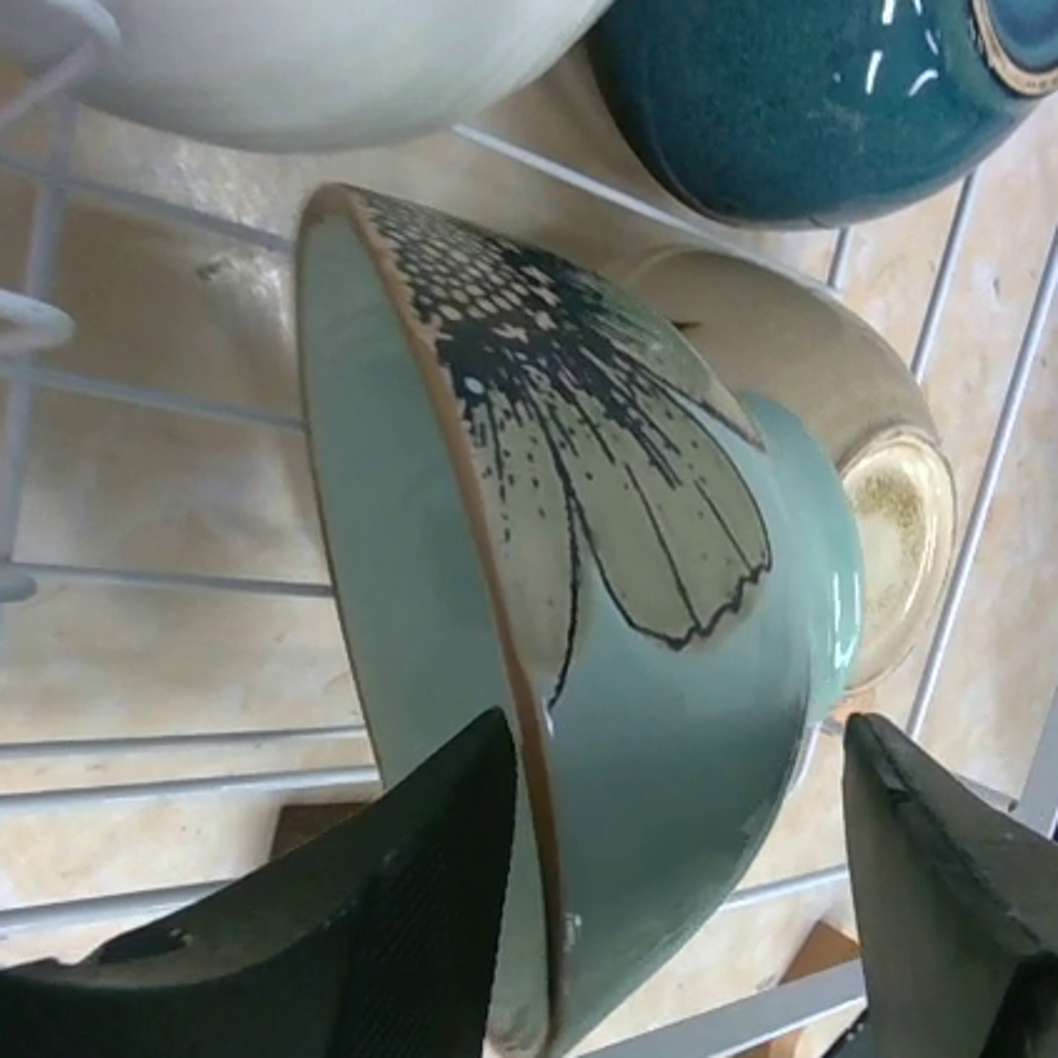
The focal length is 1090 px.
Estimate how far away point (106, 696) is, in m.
0.211
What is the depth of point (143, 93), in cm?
11.6
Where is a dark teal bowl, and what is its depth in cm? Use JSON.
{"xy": [806, 111], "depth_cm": 20.2}
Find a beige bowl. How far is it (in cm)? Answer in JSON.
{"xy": [776, 336], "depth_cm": 21.3}
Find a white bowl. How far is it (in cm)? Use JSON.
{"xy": [298, 76], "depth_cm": 11.7}
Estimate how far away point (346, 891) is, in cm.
8.5
